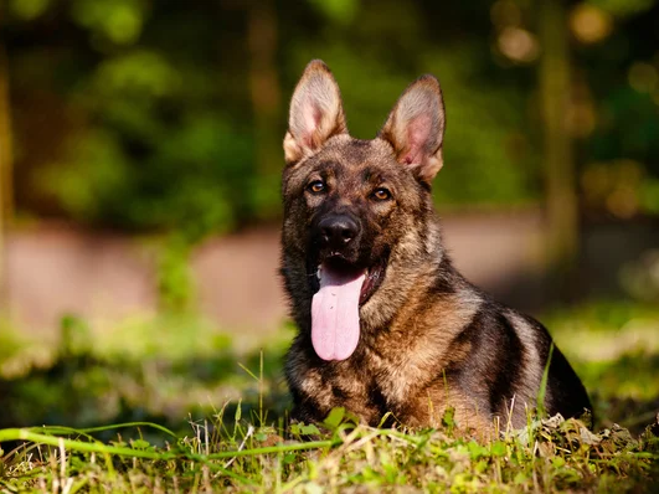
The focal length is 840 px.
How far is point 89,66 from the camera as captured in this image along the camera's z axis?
15.4 metres

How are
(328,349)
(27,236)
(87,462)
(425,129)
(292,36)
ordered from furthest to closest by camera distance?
1. (292,36)
2. (27,236)
3. (425,129)
4. (328,349)
5. (87,462)

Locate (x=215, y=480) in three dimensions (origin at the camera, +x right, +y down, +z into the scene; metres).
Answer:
(-0.42, 0.86, 3.09)

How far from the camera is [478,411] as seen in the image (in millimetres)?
3727

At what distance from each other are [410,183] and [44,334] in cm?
961

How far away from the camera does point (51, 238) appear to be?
14.1 m

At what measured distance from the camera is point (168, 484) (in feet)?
9.98

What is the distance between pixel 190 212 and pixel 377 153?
10355 millimetres

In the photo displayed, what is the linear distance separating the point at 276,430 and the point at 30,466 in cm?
105

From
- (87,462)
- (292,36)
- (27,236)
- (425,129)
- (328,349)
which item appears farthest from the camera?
(292,36)

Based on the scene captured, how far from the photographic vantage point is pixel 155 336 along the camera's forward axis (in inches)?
447

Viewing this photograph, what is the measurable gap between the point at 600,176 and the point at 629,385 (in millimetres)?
11954

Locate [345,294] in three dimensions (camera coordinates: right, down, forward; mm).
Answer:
(78, 231, 4059)

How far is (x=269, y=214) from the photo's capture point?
14887mm

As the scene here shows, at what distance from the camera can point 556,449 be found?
3.40 meters

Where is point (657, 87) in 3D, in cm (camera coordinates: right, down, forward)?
(545, -265, 1397)

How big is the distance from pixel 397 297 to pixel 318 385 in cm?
61

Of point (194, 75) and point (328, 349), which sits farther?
point (194, 75)

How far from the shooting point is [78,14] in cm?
1284

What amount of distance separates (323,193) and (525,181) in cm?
1293

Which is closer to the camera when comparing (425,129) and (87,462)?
(87,462)

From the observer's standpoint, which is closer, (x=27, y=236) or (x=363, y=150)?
(x=363, y=150)

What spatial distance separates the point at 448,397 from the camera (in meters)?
3.78
